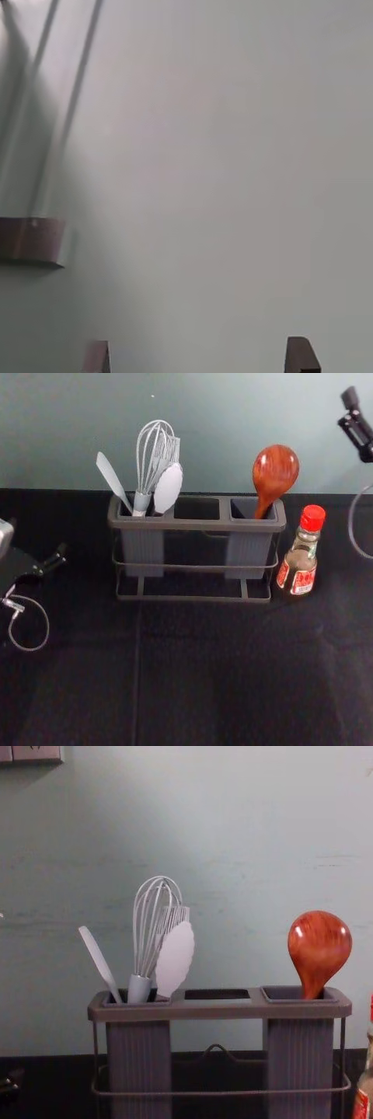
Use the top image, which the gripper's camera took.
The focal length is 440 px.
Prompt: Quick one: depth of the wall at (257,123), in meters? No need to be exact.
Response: 0.82 m from the camera.

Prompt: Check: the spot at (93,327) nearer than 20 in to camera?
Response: no

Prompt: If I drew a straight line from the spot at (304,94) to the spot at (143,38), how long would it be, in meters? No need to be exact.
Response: approx 0.39 m

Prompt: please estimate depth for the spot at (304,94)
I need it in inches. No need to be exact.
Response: Around 32 in.

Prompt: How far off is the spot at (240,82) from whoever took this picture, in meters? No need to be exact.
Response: Somewhere near 0.87 m.

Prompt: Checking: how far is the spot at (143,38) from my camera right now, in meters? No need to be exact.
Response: Looks like 0.98 m.

